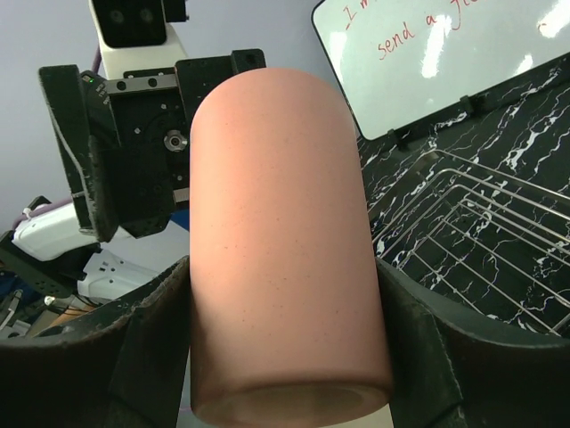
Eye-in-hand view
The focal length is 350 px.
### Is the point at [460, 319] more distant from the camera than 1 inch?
yes

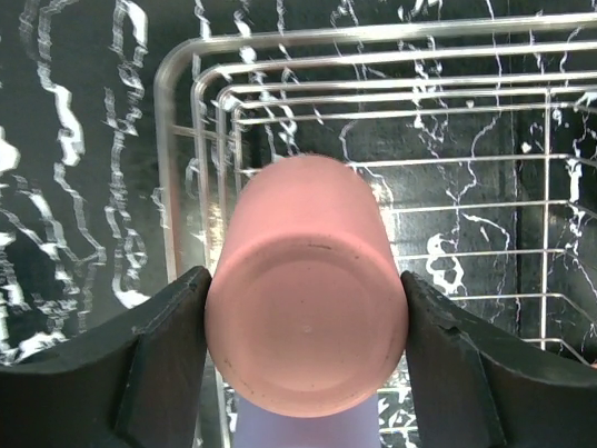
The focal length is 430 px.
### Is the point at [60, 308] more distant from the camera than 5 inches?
yes

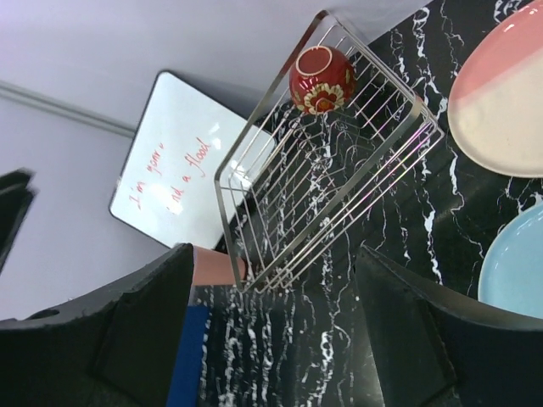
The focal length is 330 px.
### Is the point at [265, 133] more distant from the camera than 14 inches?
yes

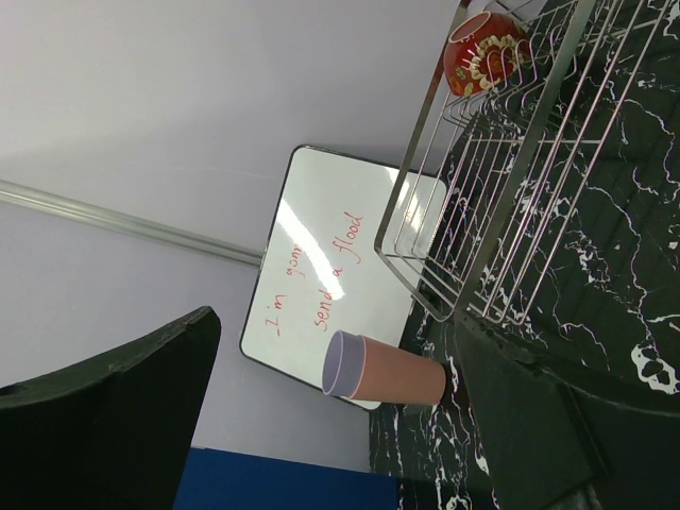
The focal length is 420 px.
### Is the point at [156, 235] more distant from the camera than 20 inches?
yes

